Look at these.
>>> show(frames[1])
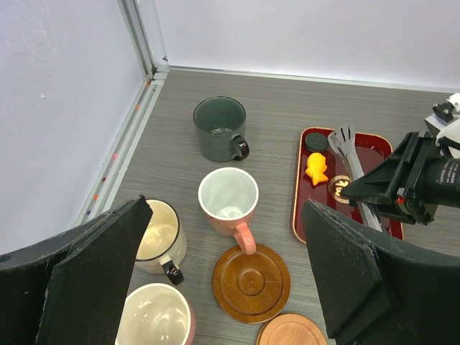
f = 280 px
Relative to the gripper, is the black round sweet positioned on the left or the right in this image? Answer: right
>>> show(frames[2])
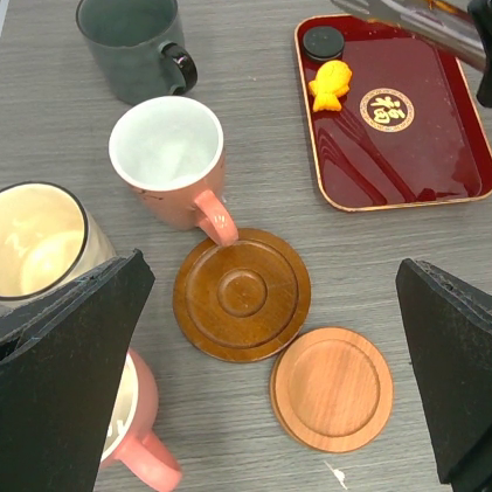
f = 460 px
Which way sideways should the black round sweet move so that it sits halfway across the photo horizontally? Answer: left
